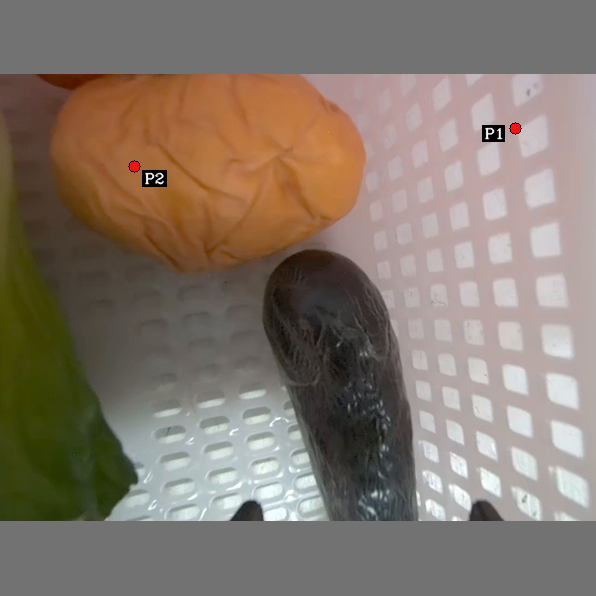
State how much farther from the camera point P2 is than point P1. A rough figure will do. Around 21mm deeper.
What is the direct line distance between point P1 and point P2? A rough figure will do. 85mm or so.
